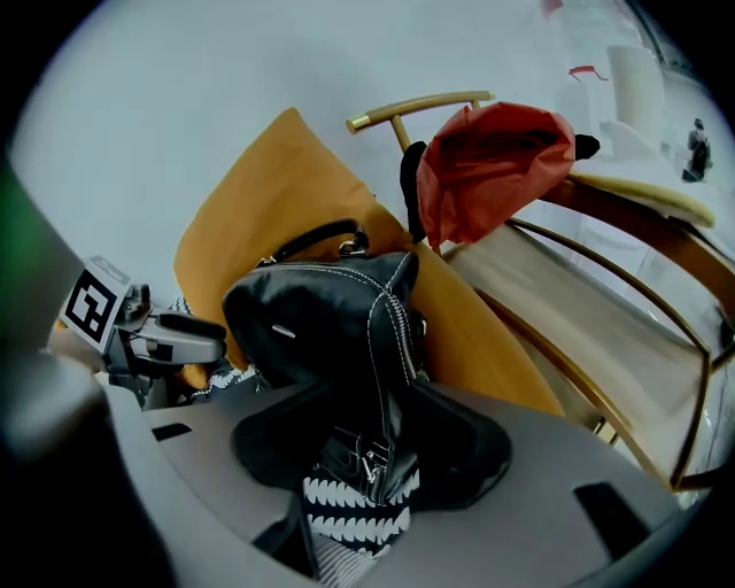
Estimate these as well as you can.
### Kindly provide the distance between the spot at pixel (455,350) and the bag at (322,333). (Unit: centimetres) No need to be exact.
around 13 centimeters

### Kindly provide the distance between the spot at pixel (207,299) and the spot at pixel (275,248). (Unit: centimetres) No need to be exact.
around 21 centimeters

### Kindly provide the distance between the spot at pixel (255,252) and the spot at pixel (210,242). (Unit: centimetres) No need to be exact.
around 13 centimeters

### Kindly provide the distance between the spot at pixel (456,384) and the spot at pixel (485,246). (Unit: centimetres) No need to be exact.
around 40 centimeters

